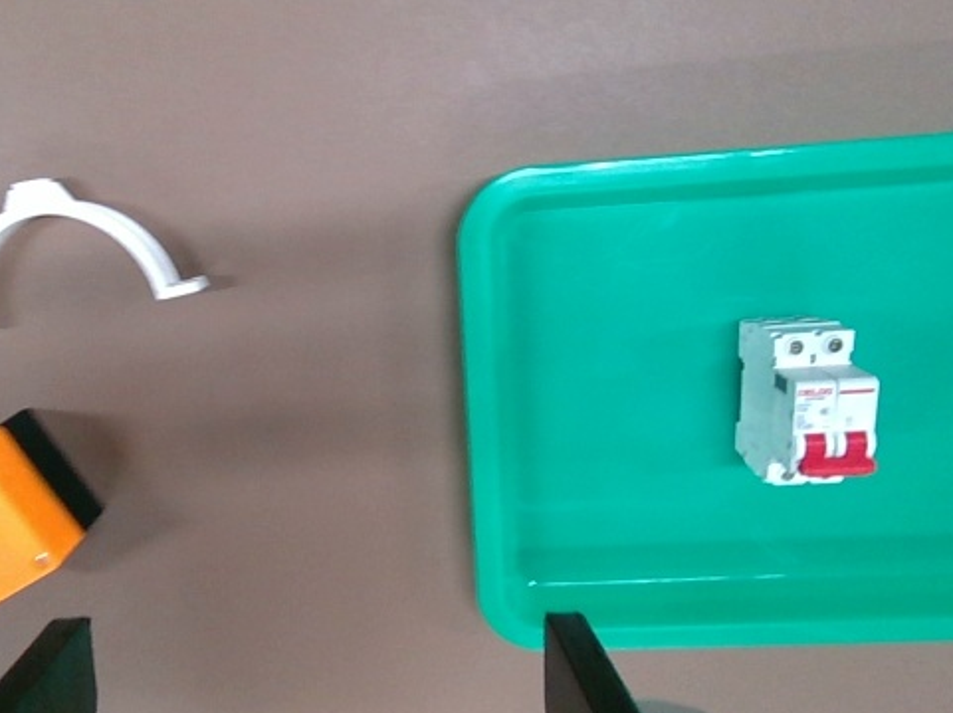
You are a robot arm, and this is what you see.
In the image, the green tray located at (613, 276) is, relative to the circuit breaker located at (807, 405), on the left.
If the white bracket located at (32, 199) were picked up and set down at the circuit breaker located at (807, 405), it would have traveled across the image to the right.
